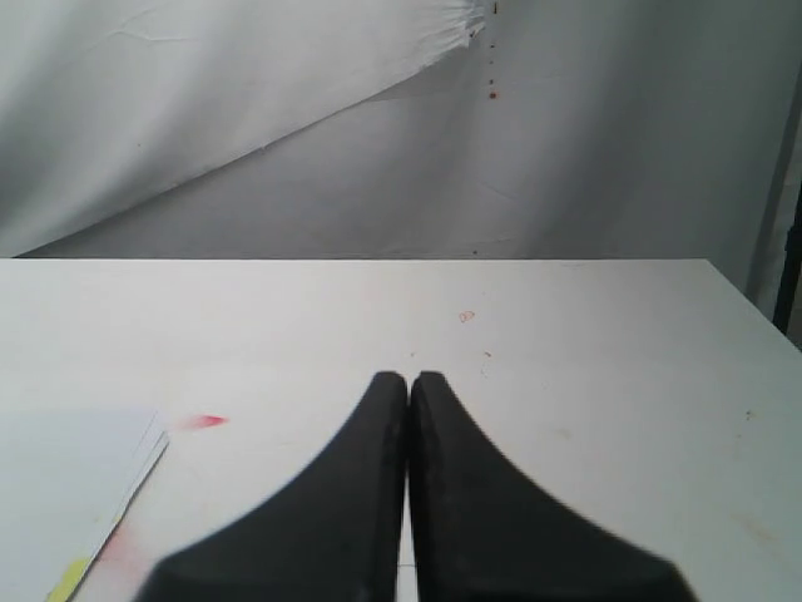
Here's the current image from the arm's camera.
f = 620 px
**Question:** Lateral shift needed to align the end effector with the paper located at 73,467 (metres)? Positive means right.
**Answer:** -0.208

**Question:** how far ahead of the gripper tips is the paper located at 73,467 along its axis
Answer in metres.
**Answer:** 0.233

